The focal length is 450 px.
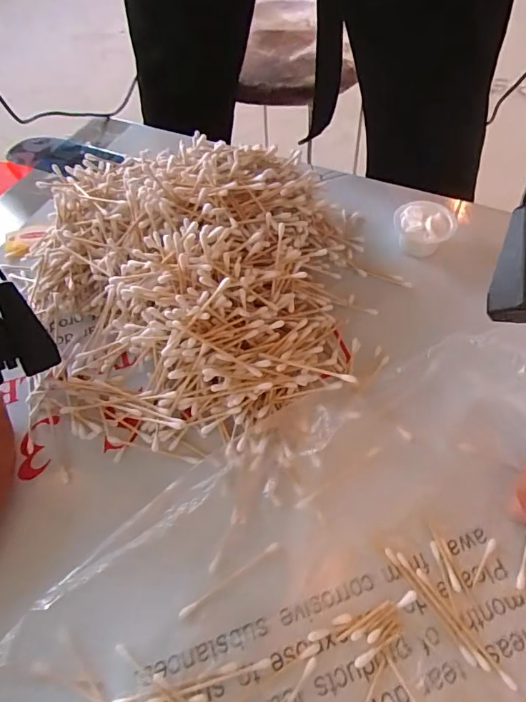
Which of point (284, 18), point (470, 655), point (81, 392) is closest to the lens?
point (470, 655)

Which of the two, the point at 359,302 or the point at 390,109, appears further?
the point at 390,109

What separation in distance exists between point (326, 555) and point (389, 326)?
18.9 cm

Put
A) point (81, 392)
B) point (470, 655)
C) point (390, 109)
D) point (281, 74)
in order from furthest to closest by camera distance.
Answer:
point (281, 74)
point (390, 109)
point (81, 392)
point (470, 655)

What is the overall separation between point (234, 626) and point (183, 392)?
151mm

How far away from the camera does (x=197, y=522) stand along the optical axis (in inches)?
11.76

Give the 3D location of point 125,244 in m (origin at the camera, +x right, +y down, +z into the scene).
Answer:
(-0.113, -0.088, 0.371)

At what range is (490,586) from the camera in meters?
0.274

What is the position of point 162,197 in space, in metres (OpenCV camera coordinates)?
(-0.080, -0.122, 0.359)

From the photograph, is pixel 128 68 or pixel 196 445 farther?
pixel 128 68

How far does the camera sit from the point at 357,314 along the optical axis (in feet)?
1.270

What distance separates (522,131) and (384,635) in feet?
1.618

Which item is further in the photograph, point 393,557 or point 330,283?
point 330,283

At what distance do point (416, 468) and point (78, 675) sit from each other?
240 mm

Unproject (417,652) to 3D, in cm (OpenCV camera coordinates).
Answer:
(8.8, 17.1, 25.7)

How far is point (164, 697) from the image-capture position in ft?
0.814

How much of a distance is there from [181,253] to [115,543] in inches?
7.64

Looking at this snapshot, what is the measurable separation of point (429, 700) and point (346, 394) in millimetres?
184

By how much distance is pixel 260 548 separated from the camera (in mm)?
291

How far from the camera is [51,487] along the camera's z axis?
31.9cm

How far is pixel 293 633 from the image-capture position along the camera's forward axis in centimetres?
26.6

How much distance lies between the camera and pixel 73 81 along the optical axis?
1.891 metres

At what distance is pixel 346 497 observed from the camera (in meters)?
0.303
